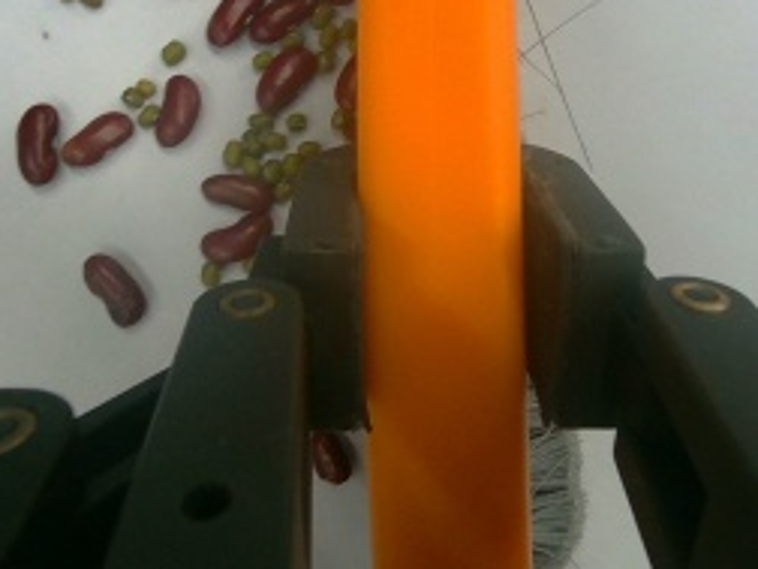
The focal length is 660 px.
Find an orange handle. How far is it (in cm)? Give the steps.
Position in the image: (440, 28)
Edges: (363, 209), (522, 206)
Span in pixels = √((522 − 363)² + (209 − 206)²) = 159 px
Physical span ≈ 1.9 cm
Distance from the camera = focal length × physical span ÷ span in pixels = 660 × 1.9 ÷ 159 = 7.9 cm
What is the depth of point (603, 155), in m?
0.152
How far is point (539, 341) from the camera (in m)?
0.077
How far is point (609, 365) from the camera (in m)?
0.074
